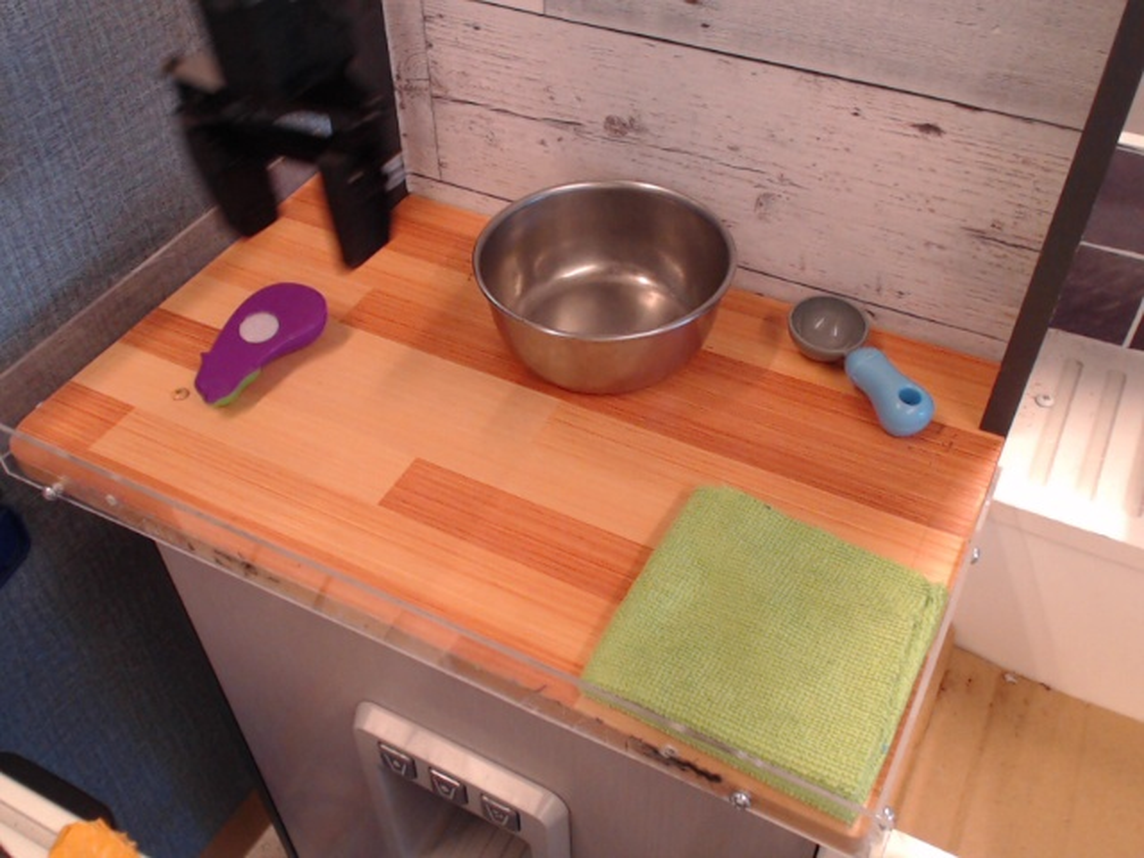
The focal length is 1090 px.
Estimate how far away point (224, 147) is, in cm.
41.5
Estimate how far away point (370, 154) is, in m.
0.383
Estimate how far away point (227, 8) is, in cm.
36.1
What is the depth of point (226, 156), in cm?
41.7
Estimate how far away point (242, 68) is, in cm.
37.6
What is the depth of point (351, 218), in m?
0.393
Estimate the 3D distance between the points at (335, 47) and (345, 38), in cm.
0.6
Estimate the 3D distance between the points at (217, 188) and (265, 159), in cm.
2.5
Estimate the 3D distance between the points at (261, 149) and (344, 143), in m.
0.045
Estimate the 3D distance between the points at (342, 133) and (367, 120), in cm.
1.7
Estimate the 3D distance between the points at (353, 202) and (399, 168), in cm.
2.1
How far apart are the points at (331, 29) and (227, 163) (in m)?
0.069
